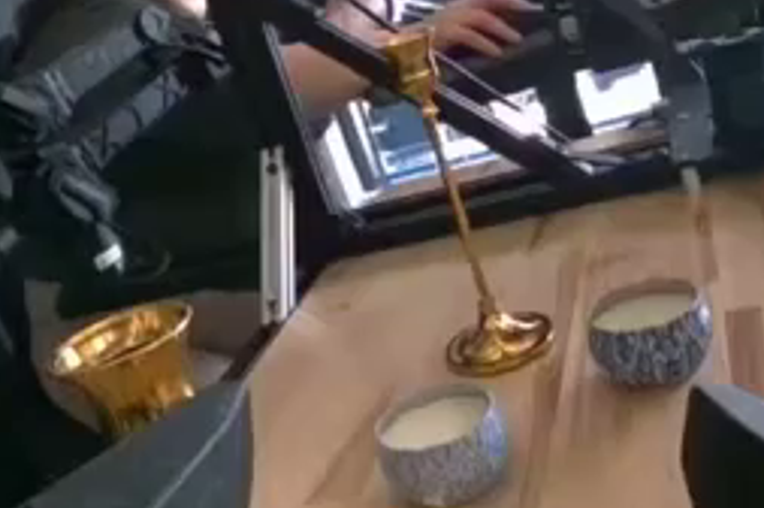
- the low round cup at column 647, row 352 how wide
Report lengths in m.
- 0.058 m
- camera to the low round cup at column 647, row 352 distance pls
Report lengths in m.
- 0.475 m
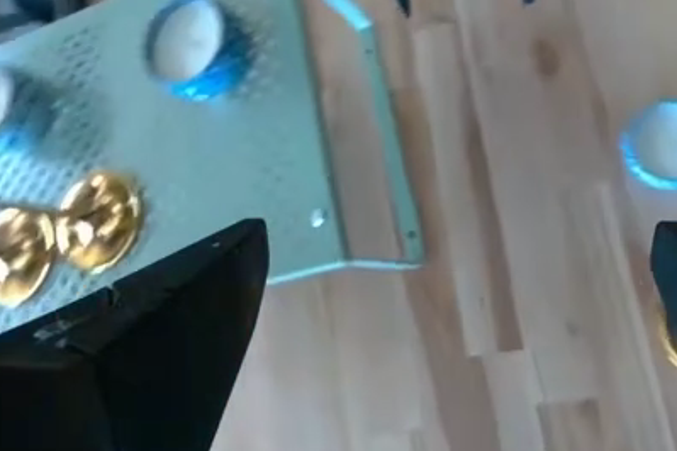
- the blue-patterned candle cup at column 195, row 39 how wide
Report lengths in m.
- 0.068 m
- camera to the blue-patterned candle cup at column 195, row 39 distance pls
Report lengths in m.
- 0.340 m
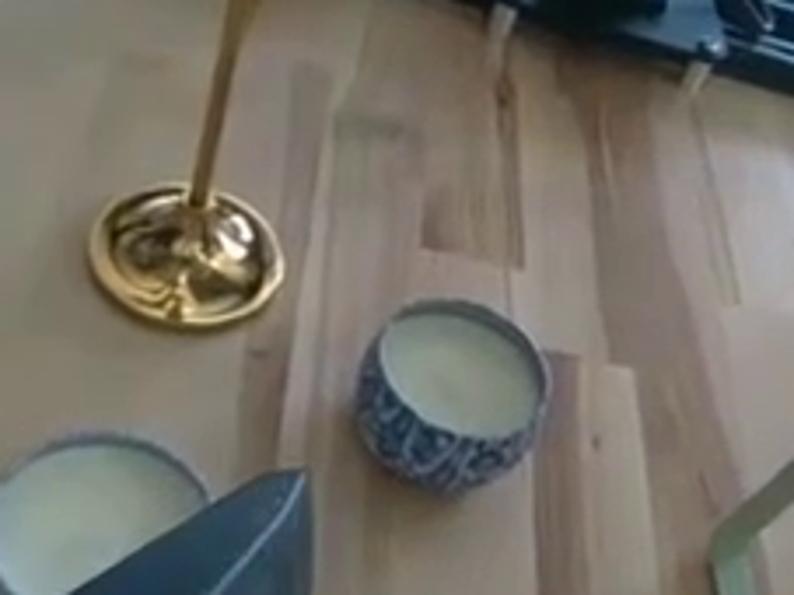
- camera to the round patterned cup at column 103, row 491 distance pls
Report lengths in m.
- 0.303 m
